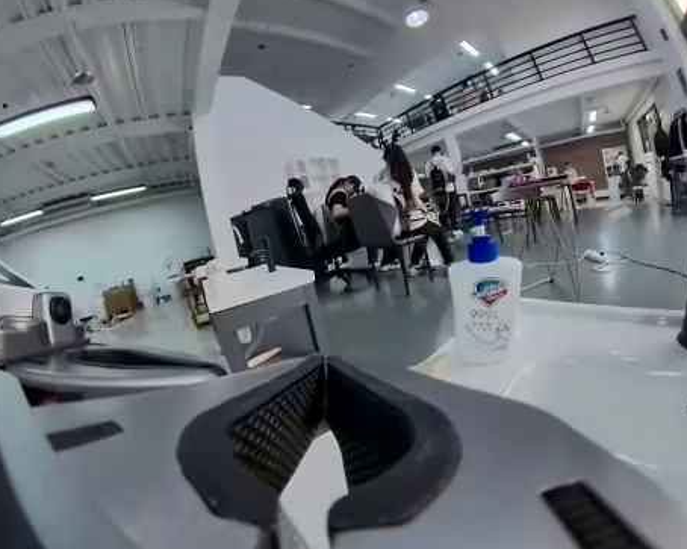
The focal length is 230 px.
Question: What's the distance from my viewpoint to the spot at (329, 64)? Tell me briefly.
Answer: Maybe 17.5 feet.

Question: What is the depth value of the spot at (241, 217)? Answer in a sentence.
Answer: I'd say 8.5 feet.

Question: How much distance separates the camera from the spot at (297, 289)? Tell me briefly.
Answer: Somewhere near 2.8 feet.

